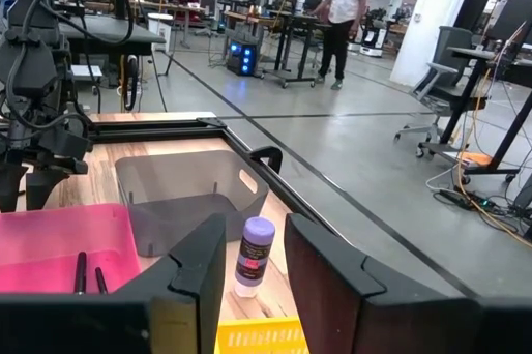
Q1. Should the yellow tray near (250, 336) go down or up in the frame in order to reach the purple bottle?
A1. up

Q2. Should the gripper move to the right or to the left in order to line up with the purple bottle?
A2. right

Q3. Would the gripper's fingertips pass the purple bottle on a forward move of 50 centimeters? (yes/no)
A3. yes

